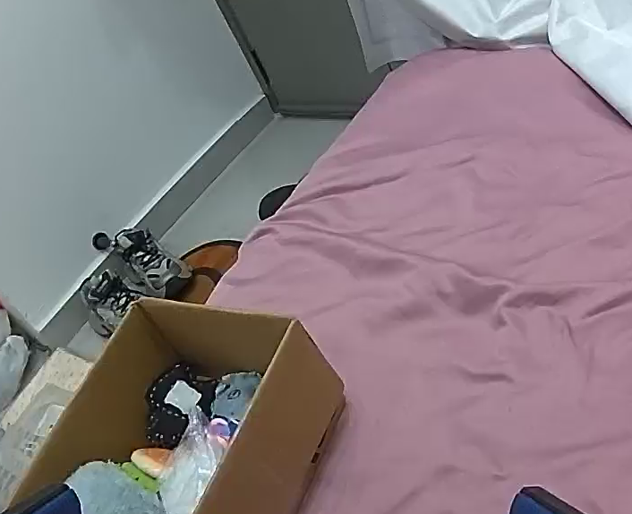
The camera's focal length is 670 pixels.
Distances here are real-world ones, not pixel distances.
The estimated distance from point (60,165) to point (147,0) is 0.46 metres.
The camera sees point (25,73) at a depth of 1.34 metres.
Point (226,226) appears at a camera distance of 1.59 metres.
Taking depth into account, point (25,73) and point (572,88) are 1.17 metres apart.
